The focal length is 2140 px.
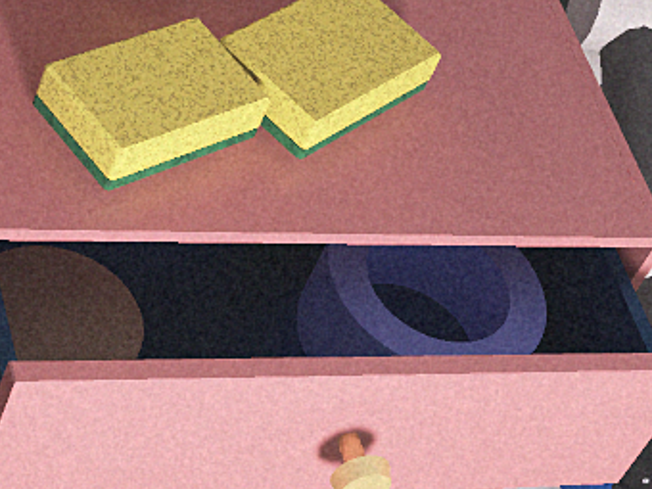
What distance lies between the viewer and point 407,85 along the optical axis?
103.2cm

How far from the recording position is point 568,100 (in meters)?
1.090

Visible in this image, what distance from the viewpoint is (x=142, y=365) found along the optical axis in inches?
35.08

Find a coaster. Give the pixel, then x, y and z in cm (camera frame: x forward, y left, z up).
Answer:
(66,307), at (101.5, 12.4, -3.0)

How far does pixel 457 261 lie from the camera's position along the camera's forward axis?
1087 mm

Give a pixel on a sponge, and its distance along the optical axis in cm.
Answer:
(150, 102), 94.5 cm

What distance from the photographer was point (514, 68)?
109.3cm

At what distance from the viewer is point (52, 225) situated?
91.3cm

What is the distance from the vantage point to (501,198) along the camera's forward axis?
1023 mm
